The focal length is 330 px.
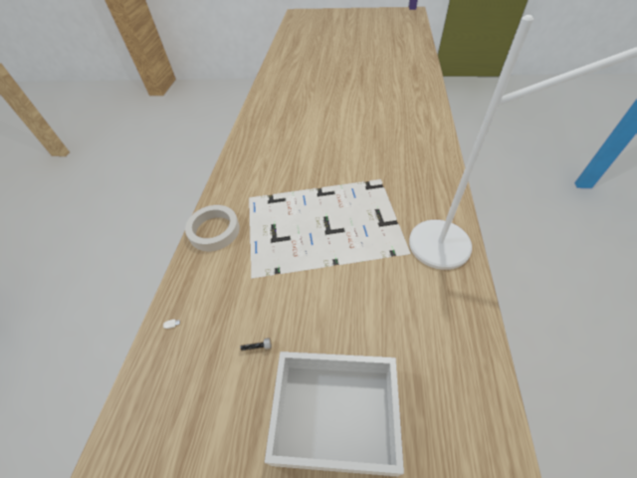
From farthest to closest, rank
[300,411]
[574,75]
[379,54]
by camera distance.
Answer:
[379,54] > [300,411] > [574,75]

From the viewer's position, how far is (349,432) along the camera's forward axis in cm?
44.2

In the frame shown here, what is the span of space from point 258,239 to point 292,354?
0.869ft

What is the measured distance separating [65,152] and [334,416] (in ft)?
8.944

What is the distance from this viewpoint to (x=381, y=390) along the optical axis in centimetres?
47.2

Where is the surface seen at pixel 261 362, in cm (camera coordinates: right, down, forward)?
(-8.8, 19.0, 50.8)

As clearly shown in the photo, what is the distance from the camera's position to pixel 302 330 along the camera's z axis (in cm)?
53.8

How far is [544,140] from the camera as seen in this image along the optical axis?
2190 mm

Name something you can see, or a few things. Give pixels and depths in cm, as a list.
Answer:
- bolt (261, 345): 51.2 cm
- tray (335, 414): 45.6 cm

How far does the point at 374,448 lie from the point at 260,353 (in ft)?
0.682

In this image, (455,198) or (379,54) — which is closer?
(455,198)

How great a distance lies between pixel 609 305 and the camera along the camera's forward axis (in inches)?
57.57

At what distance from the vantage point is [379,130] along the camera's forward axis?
86.5 centimetres

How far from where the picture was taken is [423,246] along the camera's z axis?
2.007ft

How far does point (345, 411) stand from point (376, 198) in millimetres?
422

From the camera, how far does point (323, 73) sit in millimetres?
1075

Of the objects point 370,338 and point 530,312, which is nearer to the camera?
point 370,338

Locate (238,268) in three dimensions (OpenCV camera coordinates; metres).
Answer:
(-0.149, 0.055, 0.618)
